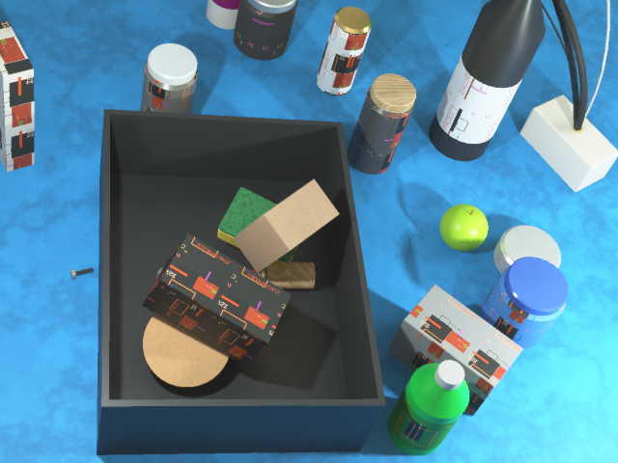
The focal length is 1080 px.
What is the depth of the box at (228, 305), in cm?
117.4
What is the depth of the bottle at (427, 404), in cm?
118.6
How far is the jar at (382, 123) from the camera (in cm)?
144.8
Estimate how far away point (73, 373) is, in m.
1.243
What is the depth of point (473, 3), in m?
1.764
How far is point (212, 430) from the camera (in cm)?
117.0
